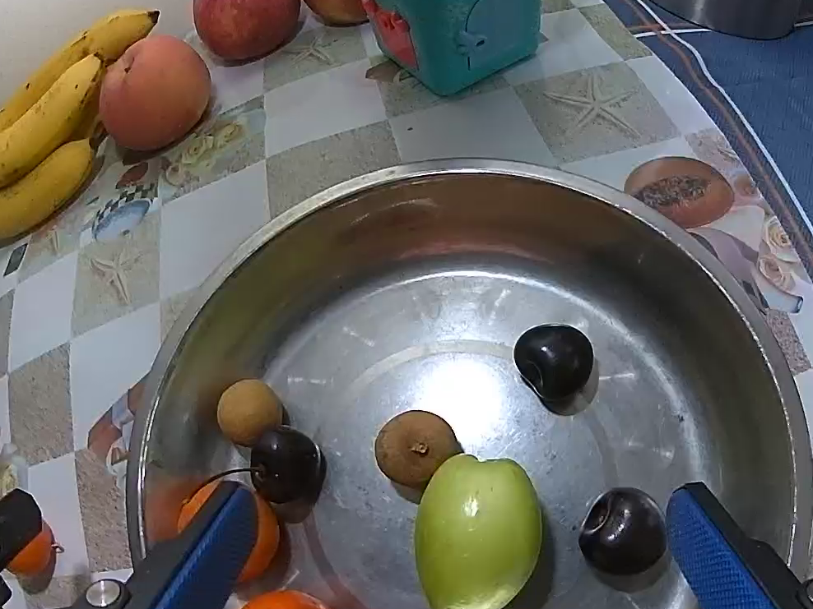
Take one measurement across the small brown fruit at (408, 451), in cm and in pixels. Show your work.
Physical size ≈ 2.6 cm
Edge pixels: (384, 474), (443, 419)
Apparent size = sqrt((443 - 384)^2 + (474 - 419)^2) = 81 px
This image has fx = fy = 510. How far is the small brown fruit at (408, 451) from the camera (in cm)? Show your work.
Depth = focal length * physical size / apparent size = 510 * 2.6 / 81 = 16.4 cm
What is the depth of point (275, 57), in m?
0.28
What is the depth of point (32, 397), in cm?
20.9
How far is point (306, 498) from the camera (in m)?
0.18
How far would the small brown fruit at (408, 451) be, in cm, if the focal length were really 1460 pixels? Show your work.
Depth = focal length * physical size / apparent size = 1460 * 2.6 / 81 = 46.9 cm
